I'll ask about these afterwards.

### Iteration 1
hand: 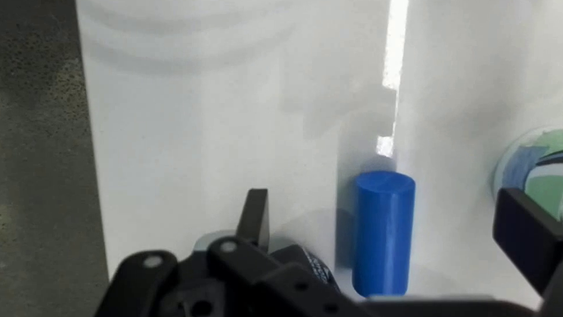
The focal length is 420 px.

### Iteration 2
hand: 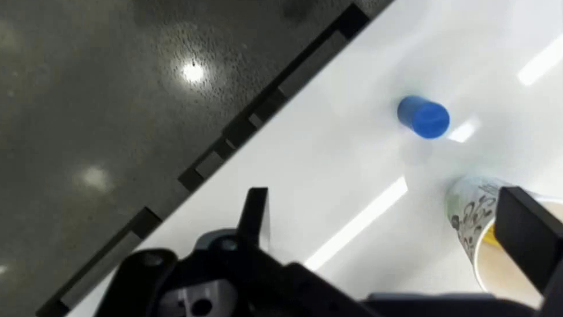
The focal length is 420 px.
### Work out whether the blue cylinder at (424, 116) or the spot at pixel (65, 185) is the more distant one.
The spot at pixel (65, 185).

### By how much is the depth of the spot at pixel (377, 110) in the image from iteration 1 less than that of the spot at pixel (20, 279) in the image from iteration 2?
1238 millimeters.

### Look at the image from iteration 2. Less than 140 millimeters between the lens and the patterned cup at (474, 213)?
No.

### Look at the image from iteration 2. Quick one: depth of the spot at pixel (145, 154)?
1323 millimeters.

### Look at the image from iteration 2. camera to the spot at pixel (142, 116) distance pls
1296 millimeters.

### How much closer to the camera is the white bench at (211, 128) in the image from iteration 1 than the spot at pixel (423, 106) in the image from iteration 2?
112 millimeters.

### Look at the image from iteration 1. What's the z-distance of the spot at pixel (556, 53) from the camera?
220 millimeters.

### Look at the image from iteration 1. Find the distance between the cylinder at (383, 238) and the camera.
223 millimeters.

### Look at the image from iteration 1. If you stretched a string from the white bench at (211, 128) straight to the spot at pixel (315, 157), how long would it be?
57 millimeters.

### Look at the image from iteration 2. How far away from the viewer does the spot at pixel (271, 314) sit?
94 millimeters.

